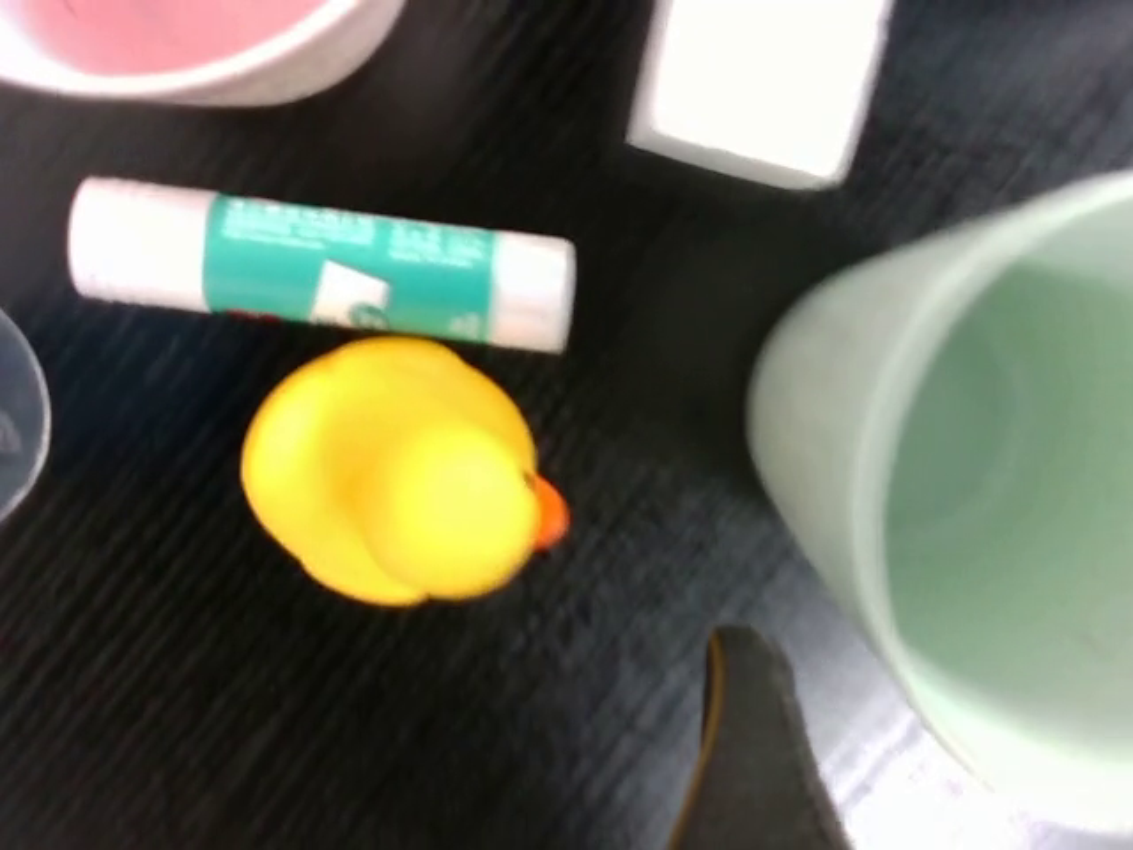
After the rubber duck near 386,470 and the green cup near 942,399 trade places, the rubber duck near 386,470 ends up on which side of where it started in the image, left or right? Right.
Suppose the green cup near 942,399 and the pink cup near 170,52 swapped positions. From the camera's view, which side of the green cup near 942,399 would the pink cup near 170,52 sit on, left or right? Right.
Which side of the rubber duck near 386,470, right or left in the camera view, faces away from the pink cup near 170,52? Right.
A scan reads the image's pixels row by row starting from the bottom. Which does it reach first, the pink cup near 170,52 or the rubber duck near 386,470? The rubber duck.
